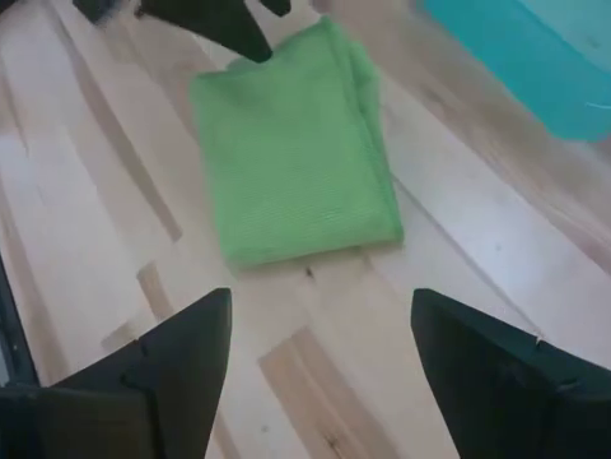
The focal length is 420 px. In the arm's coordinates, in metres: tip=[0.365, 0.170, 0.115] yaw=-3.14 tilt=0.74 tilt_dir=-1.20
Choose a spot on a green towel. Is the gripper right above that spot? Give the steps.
Green towel: pixel (285, 110)
Where the gripper would land: (376, 338)
Offset right in the picture ≈ -0.047 m
Offset up in the picture ≈ 0.144 m
Picture right, in the arm's axes = (cos(yaw), sin(yaw)) = (cos(-3.14), sin(-3.14)) = (-1.000, -0.002)
Picture up, in the arm's axes = (-sin(yaw), cos(yaw)) = (0.002, -1.000)
Move = offset right × picture right + offset up × picture up = -0.047 × (-1.000, -0.002) + 0.144 × (0.002, -1.000) = (0.047, -0.144) m
New position = tip + move = (0.365, 0.170) + (0.047, -0.144) = (0.412, 0.026) m
Distance to move = √(0.047² + (-0.144)²) = 0.151 m
Lined up (within 0.02 m)? 0.151 ≥ 0.02, so no
